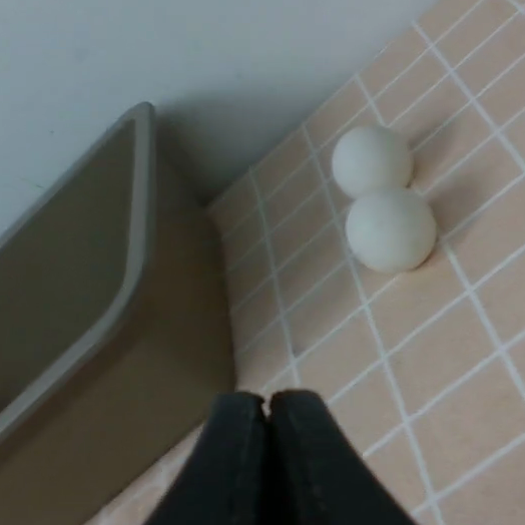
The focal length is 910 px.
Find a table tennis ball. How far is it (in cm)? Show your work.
Position in the image: (372, 163)
Edges: (332, 168), (408, 150)
Size in pixels = √((408 - 332)² + (168 - 150)²) = 78 px
True size ≈ 3.8 cm
Distance from the camera = focal length × true size / size in pixels = 910 × 3.8 / 78 = 44.3 cm
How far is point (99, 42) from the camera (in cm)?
57.4
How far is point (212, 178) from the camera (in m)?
0.63
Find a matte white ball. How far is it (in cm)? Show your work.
Position in the image: (390, 215)
Edges: (346, 230), (436, 230)
Size in pixels = 436 - 346 = 90 px
True size ≈ 3.9 cm
Distance from the camera = focal length × true size / size in pixels = 910 × 3.9 / 90 = 39.4 cm
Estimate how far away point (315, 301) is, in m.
0.46
